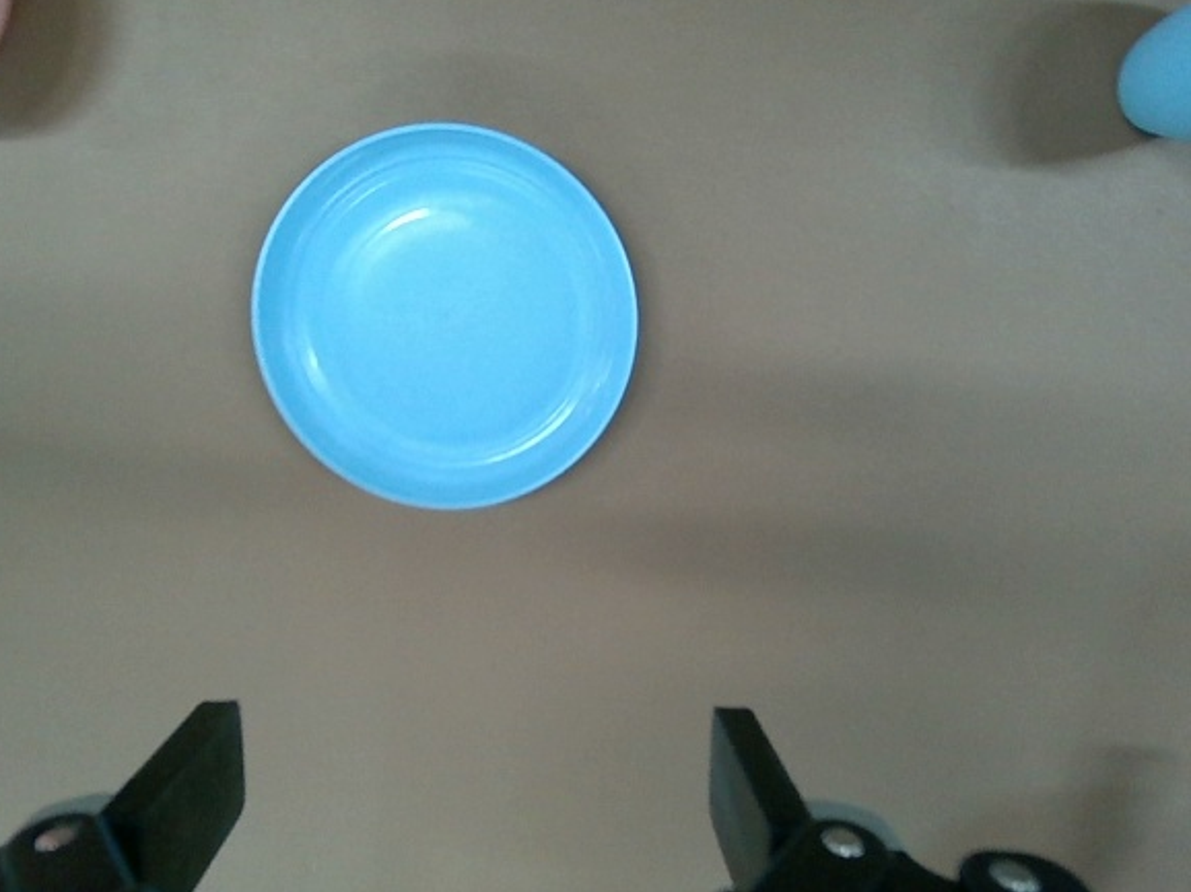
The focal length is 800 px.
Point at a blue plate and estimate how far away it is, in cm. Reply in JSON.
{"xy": [446, 297], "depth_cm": 42.5}
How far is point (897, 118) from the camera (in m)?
0.404
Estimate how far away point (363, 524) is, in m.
0.466
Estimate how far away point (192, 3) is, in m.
0.396
